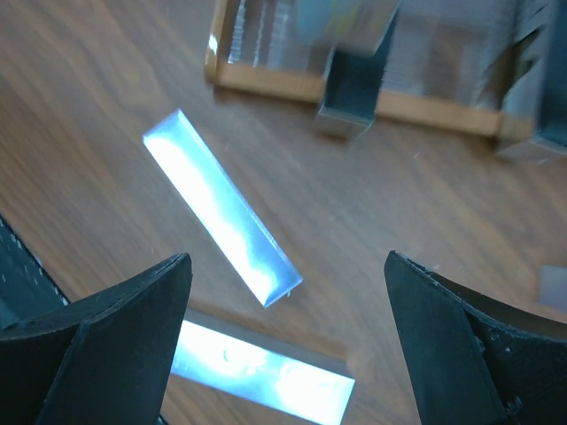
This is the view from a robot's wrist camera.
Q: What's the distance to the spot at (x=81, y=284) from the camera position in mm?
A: 316 mm
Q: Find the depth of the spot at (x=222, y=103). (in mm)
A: 321 mm
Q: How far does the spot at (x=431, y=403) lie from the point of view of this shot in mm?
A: 100 mm
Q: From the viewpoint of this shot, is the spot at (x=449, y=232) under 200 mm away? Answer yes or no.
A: no
